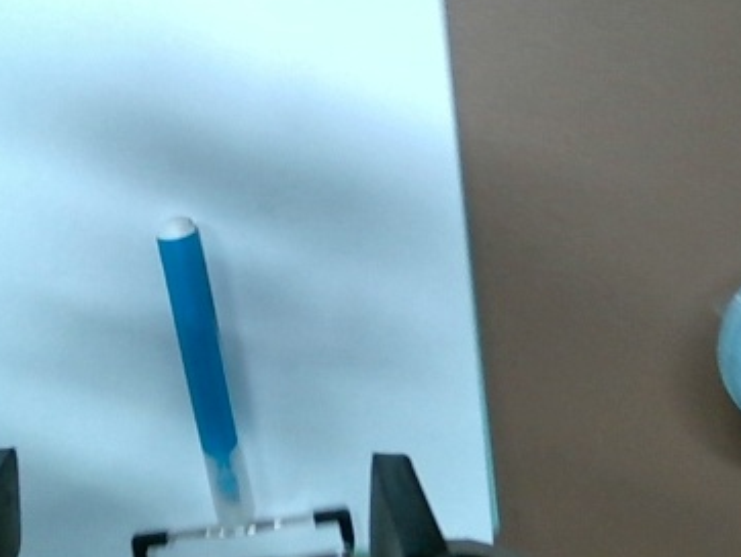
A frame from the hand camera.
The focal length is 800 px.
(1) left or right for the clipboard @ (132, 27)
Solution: left
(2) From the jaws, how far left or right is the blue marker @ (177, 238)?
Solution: left by 1.7 cm
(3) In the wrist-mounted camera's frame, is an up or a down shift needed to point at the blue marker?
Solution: up
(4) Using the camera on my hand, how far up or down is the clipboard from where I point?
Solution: up by 10.9 cm
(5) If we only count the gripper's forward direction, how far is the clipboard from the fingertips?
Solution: 15.4 cm
